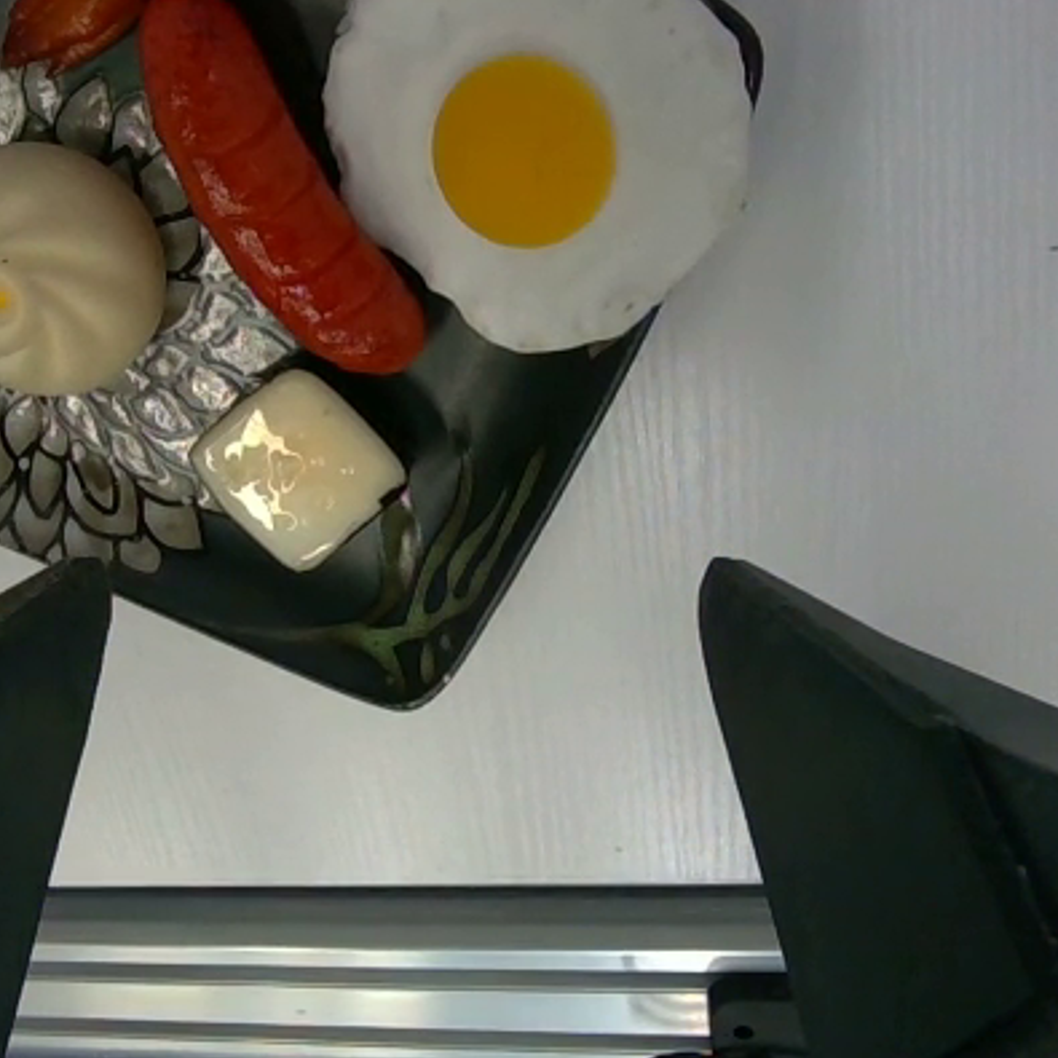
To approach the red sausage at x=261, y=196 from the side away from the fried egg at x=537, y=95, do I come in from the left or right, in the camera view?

left

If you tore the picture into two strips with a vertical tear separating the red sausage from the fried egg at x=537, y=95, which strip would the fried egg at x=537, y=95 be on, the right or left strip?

right

